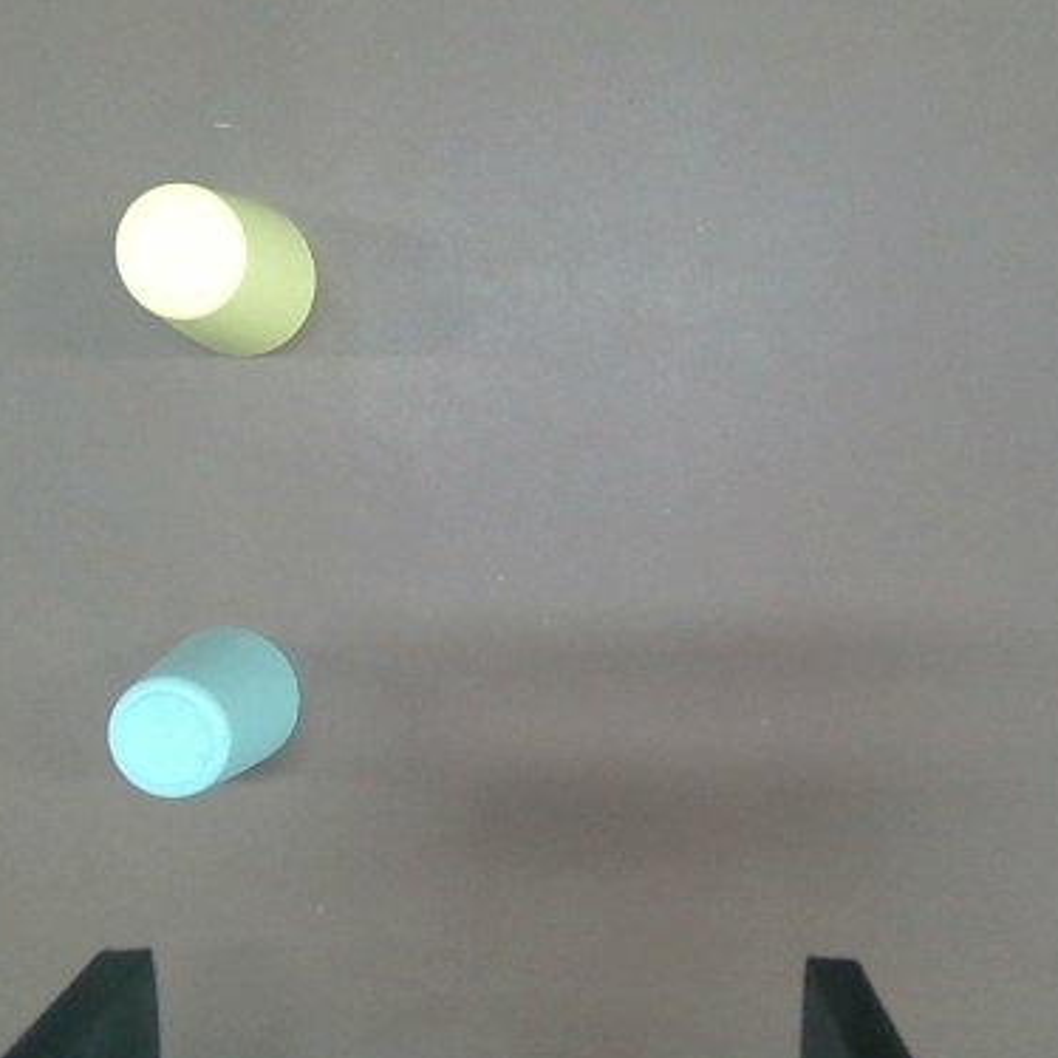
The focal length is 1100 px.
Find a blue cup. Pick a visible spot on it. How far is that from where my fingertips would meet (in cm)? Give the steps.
Where the fingertips would meet: at (492, 982), depth ~ 16.4 cm
Blue cup: at (213, 708), depth ~ 48.7 cm
Forward = object depth - fingertip depth = 48.7 - 16.4 = 32.3 cm
Right of the fingertips ~ -14.5 cm
Down from the fingertips ~ -0.4 cm
Distance = sqrt(forward**2 + right**2 + down**2) = sqrt(32.3**2 + (-14.5)**2 + (-0.4)**2) = 35.4 cm
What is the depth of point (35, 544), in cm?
56.5
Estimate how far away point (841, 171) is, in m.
0.53
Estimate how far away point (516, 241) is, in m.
0.54
